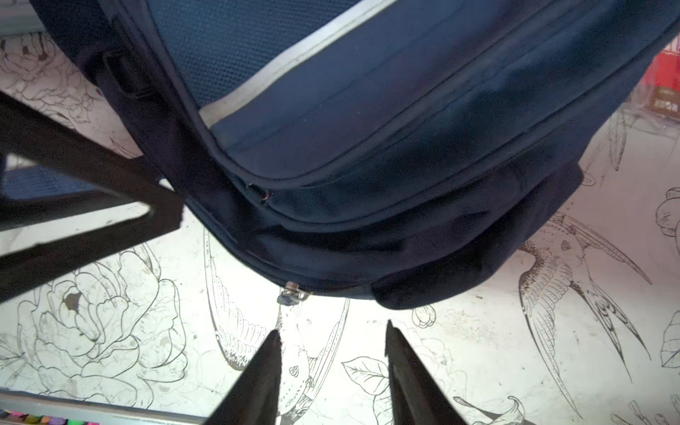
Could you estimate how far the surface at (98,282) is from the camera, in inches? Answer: Its depth is about 8 inches.
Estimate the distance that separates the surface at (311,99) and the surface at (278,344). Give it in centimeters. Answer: They're about 10 centimeters apart.
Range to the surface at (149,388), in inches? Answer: The surface at (149,388) sits about 7 inches away.
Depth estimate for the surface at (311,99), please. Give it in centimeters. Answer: I'd estimate 11 centimeters.
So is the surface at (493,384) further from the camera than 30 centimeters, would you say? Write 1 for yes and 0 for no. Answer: 0
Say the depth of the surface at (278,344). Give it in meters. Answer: Roughly 0.09 meters from the viewpoint.
